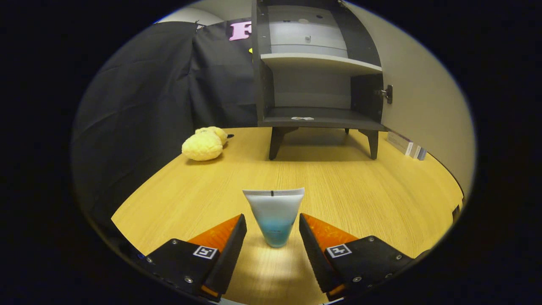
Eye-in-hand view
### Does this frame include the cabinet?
Yes.

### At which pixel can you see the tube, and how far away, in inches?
(274, 216), 4.5 in

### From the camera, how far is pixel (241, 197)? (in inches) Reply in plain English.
Close to 9.9 in.

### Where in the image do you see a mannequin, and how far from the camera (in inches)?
The camera can't see the mannequin from here.

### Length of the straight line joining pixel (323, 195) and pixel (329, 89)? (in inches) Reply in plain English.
roughly 18.5 in

